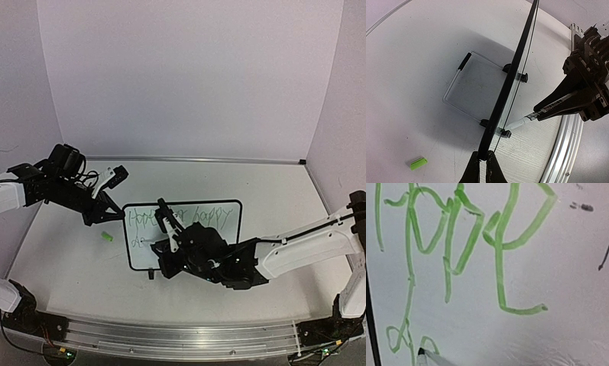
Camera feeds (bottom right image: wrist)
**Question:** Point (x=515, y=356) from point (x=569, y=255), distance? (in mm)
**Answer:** 48

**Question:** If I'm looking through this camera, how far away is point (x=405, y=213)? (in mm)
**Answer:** 107

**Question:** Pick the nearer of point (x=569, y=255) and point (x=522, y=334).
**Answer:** point (x=569, y=255)

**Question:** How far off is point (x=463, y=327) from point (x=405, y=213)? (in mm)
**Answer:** 50

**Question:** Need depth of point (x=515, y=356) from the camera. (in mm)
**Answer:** 111

